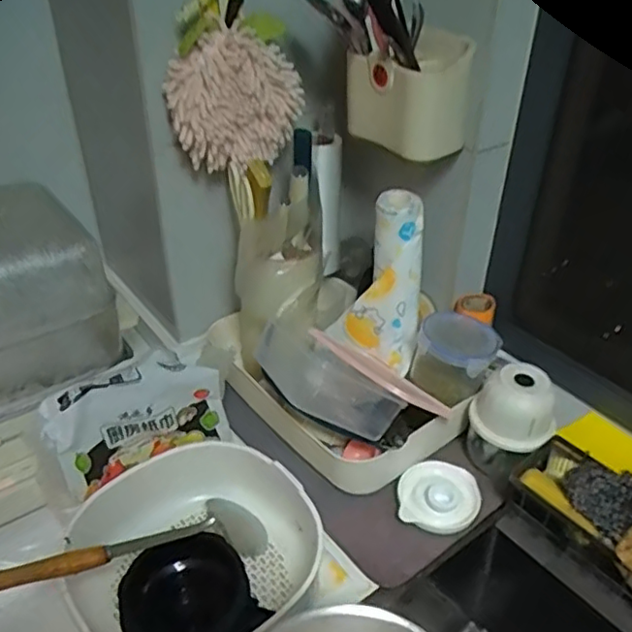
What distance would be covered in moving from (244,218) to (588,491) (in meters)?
0.49

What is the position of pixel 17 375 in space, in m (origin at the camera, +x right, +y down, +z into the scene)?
(-0.347, 0.069, 0.731)

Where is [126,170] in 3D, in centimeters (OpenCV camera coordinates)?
(-35.4, -27.3, 117.1)

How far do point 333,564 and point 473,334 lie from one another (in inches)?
13.10

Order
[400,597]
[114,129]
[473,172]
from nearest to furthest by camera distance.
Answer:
[400,597]
[473,172]
[114,129]

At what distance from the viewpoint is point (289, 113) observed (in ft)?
2.60

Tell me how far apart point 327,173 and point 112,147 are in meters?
0.45

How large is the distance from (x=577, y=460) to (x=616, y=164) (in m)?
0.49

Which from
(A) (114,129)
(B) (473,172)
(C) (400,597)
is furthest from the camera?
(A) (114,129)

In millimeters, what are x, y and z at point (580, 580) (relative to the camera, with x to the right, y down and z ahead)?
(289, 289, 685)

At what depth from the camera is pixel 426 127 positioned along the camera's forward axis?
73.0 cm

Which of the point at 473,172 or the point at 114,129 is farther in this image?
the point at 114,129

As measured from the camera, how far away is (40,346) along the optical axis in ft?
2.38

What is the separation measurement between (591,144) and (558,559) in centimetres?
60.3

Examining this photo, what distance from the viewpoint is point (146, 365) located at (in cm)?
68.2

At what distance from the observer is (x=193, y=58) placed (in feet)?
2.33

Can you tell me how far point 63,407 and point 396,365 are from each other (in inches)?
16.78

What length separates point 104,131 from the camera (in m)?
1.06

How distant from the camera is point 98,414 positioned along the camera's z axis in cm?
66.9

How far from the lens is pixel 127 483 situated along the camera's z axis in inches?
26.56

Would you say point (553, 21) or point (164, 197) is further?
point (164, 197)

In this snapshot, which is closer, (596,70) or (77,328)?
(77,328)

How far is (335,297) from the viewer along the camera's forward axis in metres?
1.03
